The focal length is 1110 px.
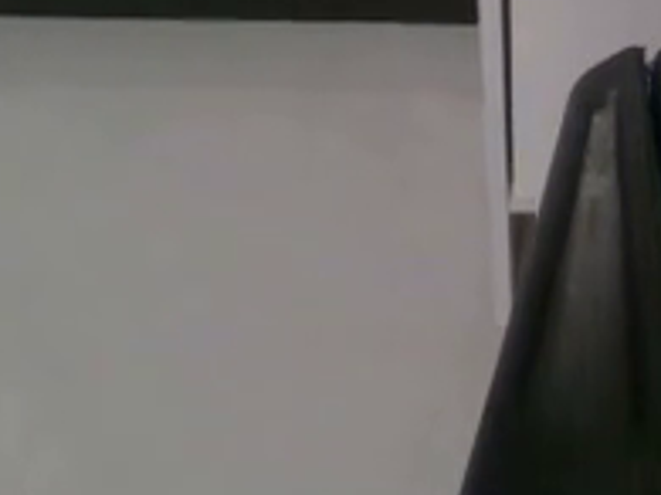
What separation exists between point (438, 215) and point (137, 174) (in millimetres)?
180

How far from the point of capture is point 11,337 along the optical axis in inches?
25.35

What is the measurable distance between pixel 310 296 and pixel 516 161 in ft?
0.63

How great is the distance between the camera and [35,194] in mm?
690

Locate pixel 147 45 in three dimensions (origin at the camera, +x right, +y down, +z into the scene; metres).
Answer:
(-0.113, -0.131, 0.737)

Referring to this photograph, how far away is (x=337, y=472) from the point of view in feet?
1.90

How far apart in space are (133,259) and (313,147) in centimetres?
11.9

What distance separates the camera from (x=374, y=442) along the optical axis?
58.2 centimetres

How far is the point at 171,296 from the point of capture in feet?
2.11

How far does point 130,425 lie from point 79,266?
0.338ft

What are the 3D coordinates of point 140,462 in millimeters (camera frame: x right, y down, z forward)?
(-90, 105, 596)

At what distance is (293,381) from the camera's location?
60.6cm

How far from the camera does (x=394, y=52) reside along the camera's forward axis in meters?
0.70

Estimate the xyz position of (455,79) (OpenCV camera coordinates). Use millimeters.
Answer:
(79, -106, 691)

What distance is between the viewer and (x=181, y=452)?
0.60 metres

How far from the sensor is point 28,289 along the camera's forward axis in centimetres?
65.7
